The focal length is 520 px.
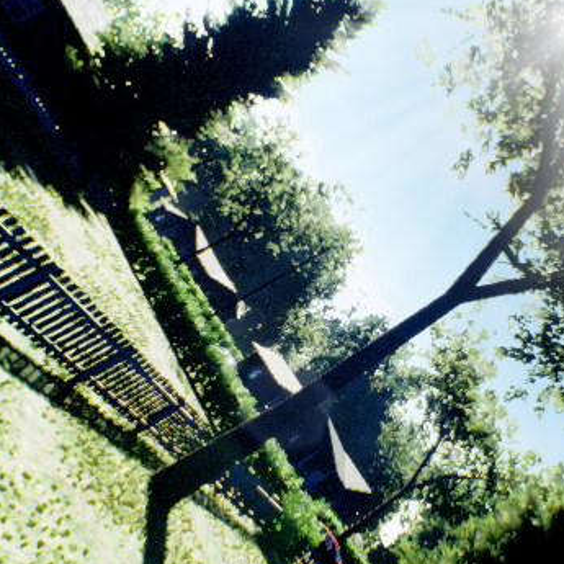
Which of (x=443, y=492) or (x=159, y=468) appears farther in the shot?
(x=443, y=492)

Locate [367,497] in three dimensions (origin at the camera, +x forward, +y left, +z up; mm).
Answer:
(56633, -9711, -24495)

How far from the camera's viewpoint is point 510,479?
3898cm

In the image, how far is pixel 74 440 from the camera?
9124mm

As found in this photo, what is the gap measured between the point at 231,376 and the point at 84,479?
18.9 metres

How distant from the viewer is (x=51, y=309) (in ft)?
30.9

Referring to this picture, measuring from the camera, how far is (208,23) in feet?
101

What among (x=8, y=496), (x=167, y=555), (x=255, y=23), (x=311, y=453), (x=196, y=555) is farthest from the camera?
(x=311, y=453)

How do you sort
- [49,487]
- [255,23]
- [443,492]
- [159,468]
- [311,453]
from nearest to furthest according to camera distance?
[49,487], [159,468], [255,23], [443,492], [311,453]

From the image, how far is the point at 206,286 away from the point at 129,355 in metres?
69.1

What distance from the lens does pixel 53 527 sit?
6.76 m

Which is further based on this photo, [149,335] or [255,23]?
[255,23]

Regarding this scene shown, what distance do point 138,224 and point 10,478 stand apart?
31.6 meters

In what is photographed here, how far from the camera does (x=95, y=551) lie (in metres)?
7.39

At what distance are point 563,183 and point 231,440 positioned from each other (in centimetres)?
1384

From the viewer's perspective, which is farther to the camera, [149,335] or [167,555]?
[149,335]

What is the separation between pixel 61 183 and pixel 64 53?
7778 mm

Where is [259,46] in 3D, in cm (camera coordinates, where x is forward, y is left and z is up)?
(3079, 104, 1300)

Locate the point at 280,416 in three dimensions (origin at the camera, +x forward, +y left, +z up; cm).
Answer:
(1157, -1, -302)

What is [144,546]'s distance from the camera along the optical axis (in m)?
9.01

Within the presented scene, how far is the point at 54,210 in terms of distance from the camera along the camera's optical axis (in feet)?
67.8

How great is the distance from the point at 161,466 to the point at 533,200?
1229 centimetres

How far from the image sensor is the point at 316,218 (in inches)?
2364
